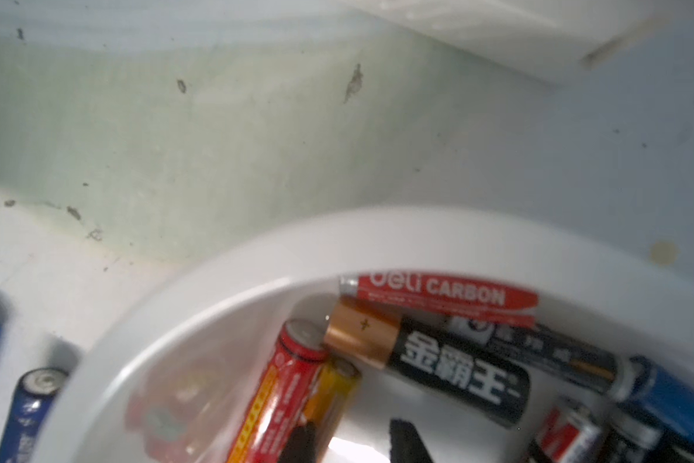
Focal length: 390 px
Compute the x-y correction (tool frame, no approach) needed to point the gripper at the yellow battery at 332,399. In meters, please.
0.002 to the left, 0.004 up
Report the depth value at the yellow battery at 332,399. In meters, please. Digits only.
0.099
how much distance between gripper fingers and the red battery at 271,417
In meters, please. Digits only.
0.018
